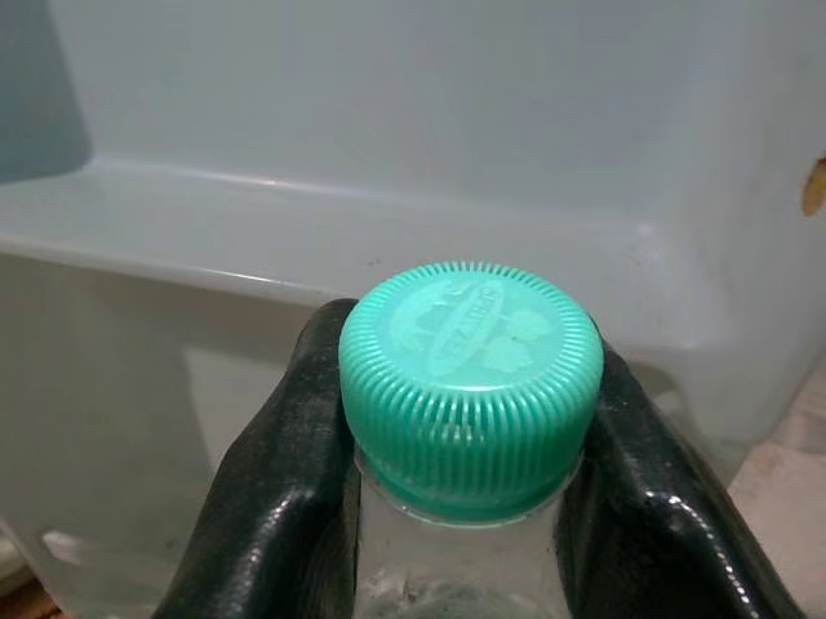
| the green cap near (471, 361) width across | 3.1 cm |
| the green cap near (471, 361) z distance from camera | 6.2 cm |
